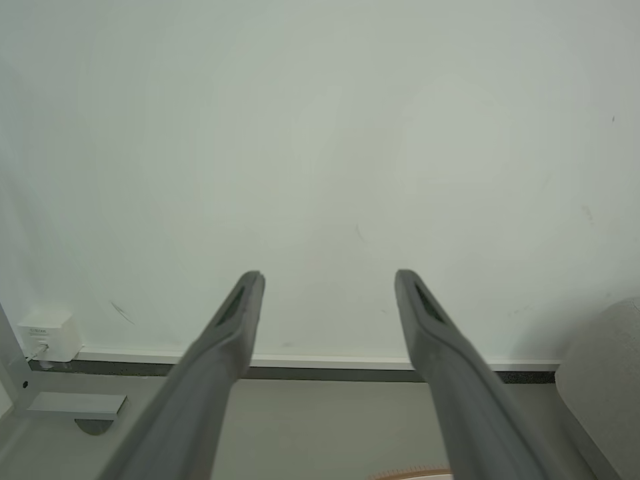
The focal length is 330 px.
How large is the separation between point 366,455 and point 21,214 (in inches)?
30.33

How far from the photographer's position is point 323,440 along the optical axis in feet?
2.005

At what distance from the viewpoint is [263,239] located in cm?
59.8

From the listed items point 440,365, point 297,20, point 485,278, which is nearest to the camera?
point 440,365

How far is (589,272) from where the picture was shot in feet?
2.110

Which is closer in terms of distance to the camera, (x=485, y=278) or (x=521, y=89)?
(x=521, y=89)

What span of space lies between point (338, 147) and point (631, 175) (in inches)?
20.89

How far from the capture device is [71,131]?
1.695 ft

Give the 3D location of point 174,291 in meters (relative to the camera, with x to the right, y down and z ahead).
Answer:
(-0.288, 0.101, 0.638)

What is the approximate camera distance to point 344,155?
542mm

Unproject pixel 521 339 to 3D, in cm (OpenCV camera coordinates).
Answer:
(45.6, 22.5, 71.1)

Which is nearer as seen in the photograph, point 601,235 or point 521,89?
point 521,89

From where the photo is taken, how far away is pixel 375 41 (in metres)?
0.477

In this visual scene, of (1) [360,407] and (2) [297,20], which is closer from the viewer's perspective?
(2) [297,20]

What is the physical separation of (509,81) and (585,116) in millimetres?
152

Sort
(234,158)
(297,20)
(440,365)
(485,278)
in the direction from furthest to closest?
1. (485,278)
2. (234,158)
3. (297,20)
4. (440,365)

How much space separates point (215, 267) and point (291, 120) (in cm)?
30.3

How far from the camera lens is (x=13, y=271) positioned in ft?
2.011

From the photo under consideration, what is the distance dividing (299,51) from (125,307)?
579 millimetres

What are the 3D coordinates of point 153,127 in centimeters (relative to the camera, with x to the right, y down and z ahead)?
(-26.3, -17.8, 51.8)

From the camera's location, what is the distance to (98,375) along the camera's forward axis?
69.6 cm

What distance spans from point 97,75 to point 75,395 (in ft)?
1.825

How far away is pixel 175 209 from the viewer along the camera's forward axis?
0.572 m
